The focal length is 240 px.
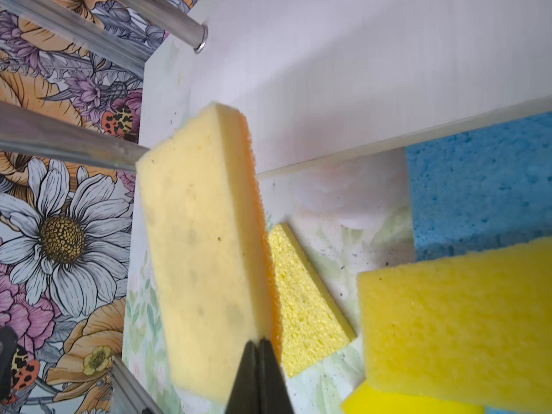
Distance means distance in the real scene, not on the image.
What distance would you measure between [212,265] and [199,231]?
17 mm

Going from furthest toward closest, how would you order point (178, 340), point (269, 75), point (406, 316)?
point (269, 75), point (406, 316), point (178, 340)

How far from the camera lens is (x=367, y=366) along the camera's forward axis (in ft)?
0.519

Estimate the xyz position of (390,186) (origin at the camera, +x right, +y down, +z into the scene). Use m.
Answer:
(0.093, -0.015, 0.203)

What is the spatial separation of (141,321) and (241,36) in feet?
1.706

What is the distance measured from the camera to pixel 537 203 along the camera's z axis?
13.3cm

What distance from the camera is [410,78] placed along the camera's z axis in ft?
0.460

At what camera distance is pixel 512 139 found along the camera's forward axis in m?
0.137

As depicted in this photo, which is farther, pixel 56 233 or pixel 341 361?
pixel 56 233

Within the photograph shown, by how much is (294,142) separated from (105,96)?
2.061 ft

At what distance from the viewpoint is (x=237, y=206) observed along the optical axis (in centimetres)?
9.6

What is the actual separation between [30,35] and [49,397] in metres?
0.706

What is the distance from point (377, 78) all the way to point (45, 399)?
768 millimetres

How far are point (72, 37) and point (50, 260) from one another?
468 millimetres

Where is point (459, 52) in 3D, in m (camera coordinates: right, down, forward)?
(0.090, -0.071, 0.127)

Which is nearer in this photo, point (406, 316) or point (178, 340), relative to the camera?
point (178, 340)

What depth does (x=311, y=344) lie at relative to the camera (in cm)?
21.6

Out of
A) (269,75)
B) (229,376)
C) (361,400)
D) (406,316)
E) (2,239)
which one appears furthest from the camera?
(2,239)

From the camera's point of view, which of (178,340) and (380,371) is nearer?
(178,340)

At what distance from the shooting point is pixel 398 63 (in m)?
0.145

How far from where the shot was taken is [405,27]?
144 mm

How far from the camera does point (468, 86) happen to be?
0.124 m

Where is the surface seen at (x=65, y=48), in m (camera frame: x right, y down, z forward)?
(-0.477, -0.335, 0.516)
